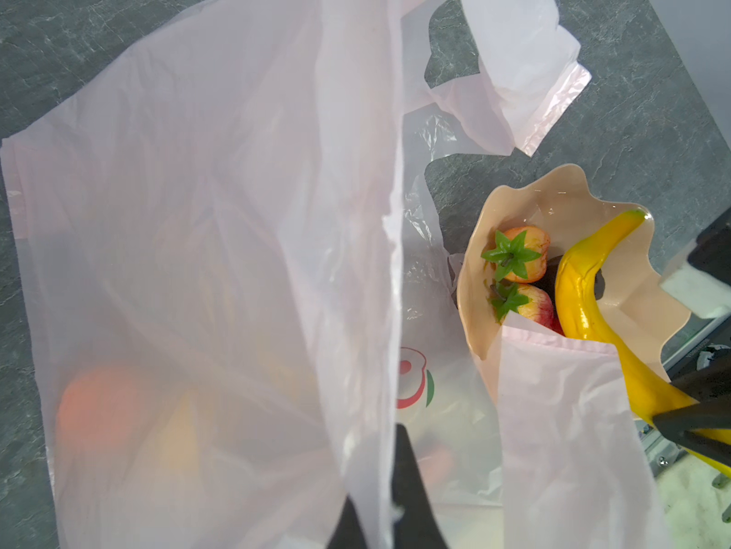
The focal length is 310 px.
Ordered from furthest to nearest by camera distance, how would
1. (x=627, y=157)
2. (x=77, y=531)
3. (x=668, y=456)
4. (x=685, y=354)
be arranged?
(x=627, y=157)
(x=685, y=354)
(x=668, y=456)
(x=77, y=531)

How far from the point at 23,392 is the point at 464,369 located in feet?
1.243

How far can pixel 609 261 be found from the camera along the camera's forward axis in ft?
1.092

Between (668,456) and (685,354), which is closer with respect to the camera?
(668,456)

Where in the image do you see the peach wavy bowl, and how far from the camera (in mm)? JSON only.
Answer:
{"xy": [553, 190], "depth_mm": 311}

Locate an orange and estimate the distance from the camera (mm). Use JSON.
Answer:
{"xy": [101, 408], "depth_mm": 257}

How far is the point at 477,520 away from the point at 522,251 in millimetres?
250

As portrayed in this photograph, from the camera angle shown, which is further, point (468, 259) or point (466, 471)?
point (466, 471)

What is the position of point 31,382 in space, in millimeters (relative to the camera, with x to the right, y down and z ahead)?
(-266, 80, 259)

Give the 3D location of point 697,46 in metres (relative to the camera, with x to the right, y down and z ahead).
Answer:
(0.523, -0.336, 0.457)

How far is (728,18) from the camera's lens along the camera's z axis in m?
0.428

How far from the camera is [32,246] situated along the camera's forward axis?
0.268m

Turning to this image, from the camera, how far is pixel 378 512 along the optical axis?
0.063 m

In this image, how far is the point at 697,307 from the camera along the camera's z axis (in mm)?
157

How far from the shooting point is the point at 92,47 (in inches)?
11.97

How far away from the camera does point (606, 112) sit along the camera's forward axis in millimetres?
409

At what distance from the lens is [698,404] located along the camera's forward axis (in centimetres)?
18.3

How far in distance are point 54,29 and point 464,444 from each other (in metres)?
0.540

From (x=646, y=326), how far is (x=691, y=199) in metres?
0.245
